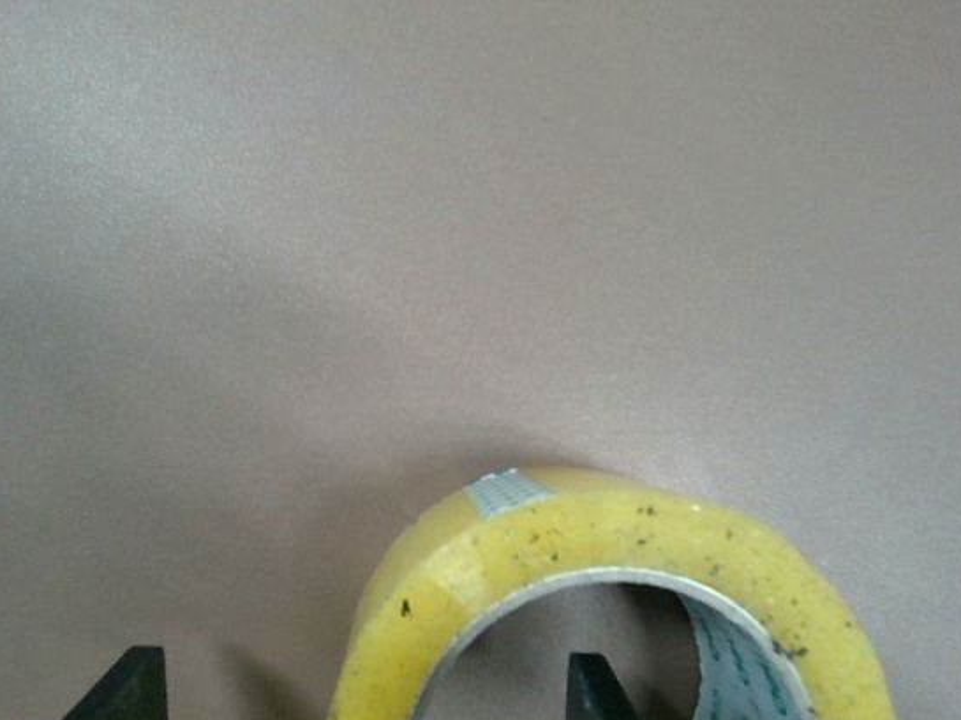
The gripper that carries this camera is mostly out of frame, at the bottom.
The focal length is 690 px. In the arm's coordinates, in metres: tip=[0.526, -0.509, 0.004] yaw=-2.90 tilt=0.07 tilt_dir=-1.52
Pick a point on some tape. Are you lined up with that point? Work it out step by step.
Tape: at (796, 705)
Going straight down, the gripper lands at: (368, 689)
Gap right in the picture ≈ 0.083 m
Gap up in the picture ≈ 0.009 m, ignoring height (the point only appears below the landing spot because of the viewpoint)
Picture right, in the arm's axes = (cos(yaw), sin(yaw)) = (cos(-2.90), sin(-2.90)) = (-0.971, -0.239)
Picture up, in the arm's axes = (-sin(yaw), cos(yaw)) = (0.239, -0.971)
Move = gap right × picture right + gap up × picture up = 0.083 × (-0.971, -0.239) + 0.009 × (0.239, -0.971) = (-0.078, -0.029) m
Target = tip + move = (0.526, -0.509) + (-0.078, -0.029) = (0.448, -0.538) m
Distance to move = √((-0.078)² + (-0.029)²) = 0.083 m
Lined up (within 0.02 m)? 0.083 ≥ 0.02, so no
